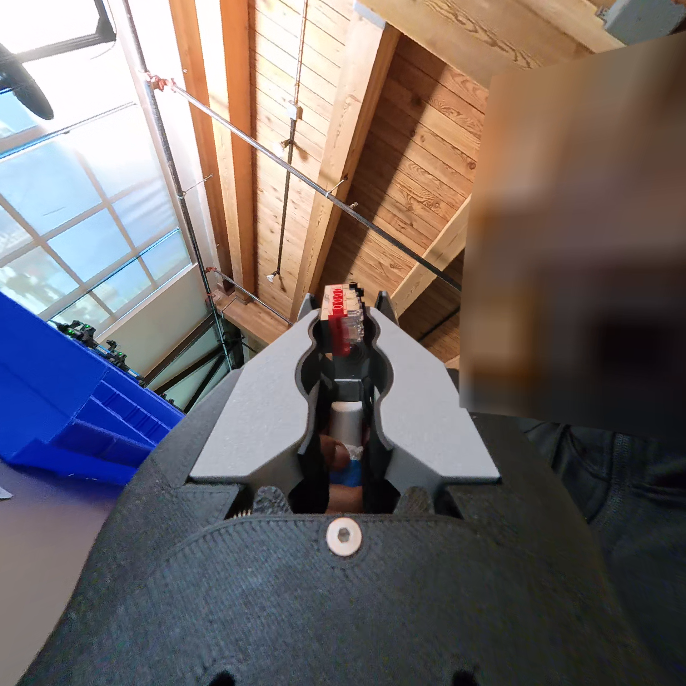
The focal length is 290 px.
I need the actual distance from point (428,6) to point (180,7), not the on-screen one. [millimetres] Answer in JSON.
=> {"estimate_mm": 2217}
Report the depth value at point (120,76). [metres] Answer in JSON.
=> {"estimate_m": 2.330}
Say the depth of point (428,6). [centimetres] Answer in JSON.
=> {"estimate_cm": 124.5}
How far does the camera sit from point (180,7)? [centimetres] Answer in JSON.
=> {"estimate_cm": 222.8}
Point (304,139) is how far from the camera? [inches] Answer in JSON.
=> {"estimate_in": 108.4}
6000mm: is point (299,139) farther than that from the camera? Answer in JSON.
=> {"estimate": false}
